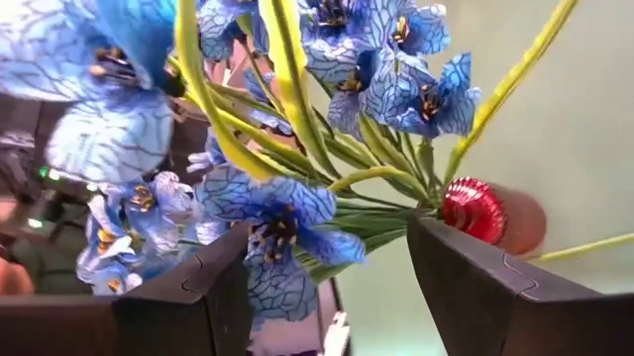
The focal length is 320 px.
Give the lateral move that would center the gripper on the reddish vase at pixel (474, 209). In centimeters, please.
Right: 10.0 cm
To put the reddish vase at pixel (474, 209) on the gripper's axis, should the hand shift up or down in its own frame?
Down
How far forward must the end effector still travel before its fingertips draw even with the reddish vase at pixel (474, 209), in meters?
0.105 m
